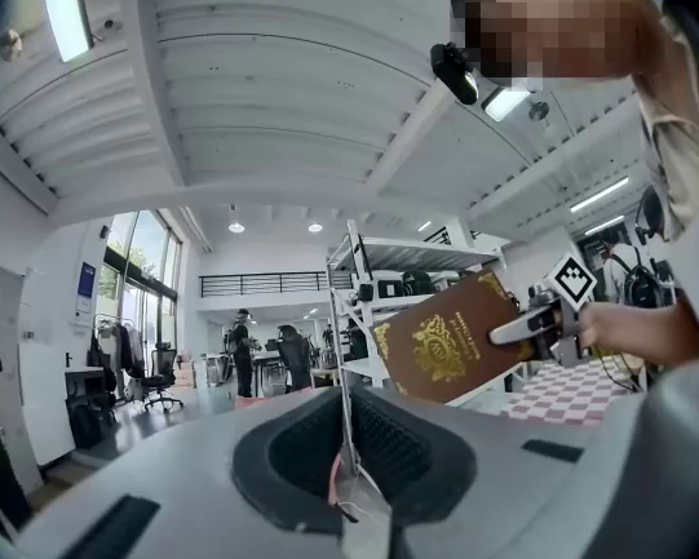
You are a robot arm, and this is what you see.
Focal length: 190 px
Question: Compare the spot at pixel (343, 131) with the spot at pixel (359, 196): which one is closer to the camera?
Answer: the spot at pixel (343, 131)

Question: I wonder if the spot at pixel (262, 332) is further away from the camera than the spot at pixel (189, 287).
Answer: yes

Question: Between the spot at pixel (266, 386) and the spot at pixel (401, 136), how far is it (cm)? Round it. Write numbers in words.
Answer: five hundred ten centimetres

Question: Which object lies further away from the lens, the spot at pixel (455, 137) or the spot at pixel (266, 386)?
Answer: the spot at pixel (266, 386)

